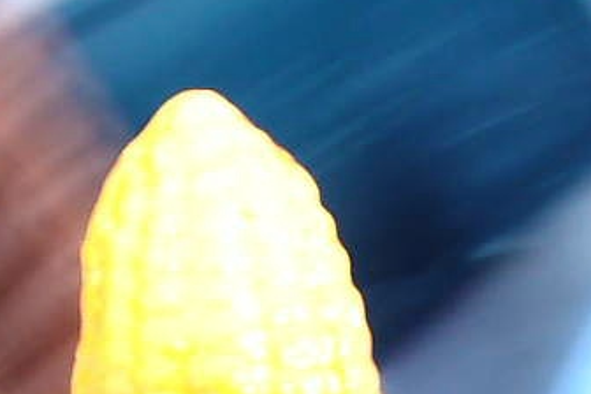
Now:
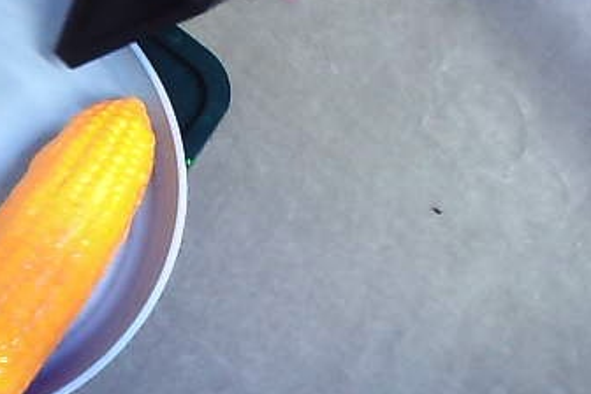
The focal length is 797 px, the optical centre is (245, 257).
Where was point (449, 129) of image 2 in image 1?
out of view
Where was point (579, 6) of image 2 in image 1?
out of view
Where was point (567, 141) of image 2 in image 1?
out of view
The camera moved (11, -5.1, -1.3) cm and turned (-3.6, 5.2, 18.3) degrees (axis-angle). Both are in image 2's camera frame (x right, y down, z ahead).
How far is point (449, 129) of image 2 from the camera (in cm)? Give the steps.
Same point in image 1: out of view, so can't triangulate
Depth by eye ≈ 42.5 cm
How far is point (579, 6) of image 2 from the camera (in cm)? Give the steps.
Same point in image 1: out of view, so can't triangulate
Depth by eye ≈ 48.1 cm
